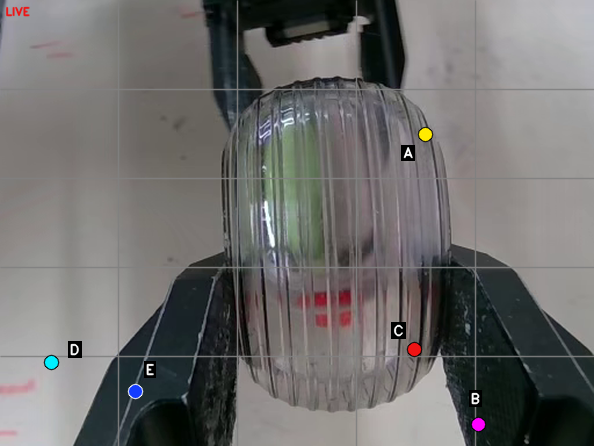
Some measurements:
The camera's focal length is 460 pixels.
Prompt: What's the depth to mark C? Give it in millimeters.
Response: 85 mm

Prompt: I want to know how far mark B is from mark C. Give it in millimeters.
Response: 17 mm

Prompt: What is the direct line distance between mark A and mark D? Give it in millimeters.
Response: 212 mm

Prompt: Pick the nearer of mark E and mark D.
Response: Mark E

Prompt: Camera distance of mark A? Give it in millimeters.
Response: 90 mm

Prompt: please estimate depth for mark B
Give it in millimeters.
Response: 73 mm

